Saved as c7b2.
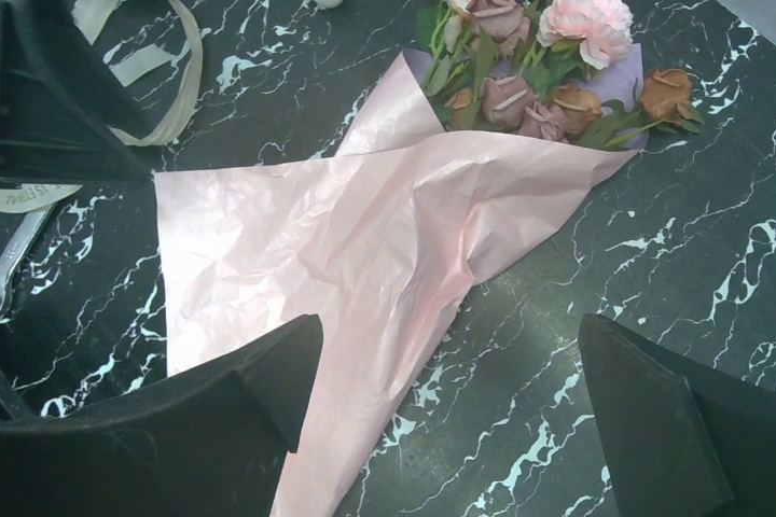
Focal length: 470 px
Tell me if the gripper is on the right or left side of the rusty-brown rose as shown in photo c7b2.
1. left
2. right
1. left

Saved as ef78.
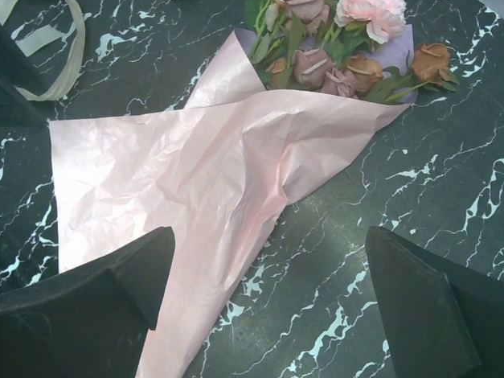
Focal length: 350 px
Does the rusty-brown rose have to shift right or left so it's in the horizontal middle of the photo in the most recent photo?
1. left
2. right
1. left

